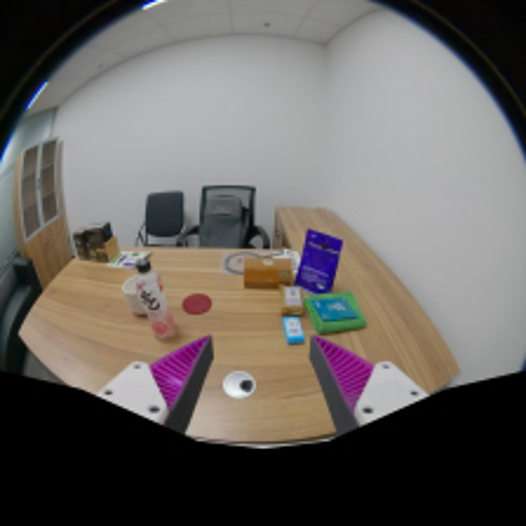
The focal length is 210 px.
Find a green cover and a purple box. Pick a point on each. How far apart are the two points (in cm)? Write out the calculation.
Green cover: at (334, 325), depth ≈ 49.3 cm
Purple box: at (322, 259), depth ≈ 61.0 cm
Offset across the image ≈ 17.1 cm
Depth offset = 61.0 − 49.3 = 11.7 cm
Distance = √(offset across the image² + depth offset²) = √(17.1² + 11.7²) = 20.7 cm
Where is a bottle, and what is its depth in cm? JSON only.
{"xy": [151, 299], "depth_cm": 37.5}
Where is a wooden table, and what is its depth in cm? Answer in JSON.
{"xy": [266, 362], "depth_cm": 41.9}
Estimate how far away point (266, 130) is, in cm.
154.4
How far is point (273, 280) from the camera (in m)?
0.644
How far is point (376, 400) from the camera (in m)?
0.061
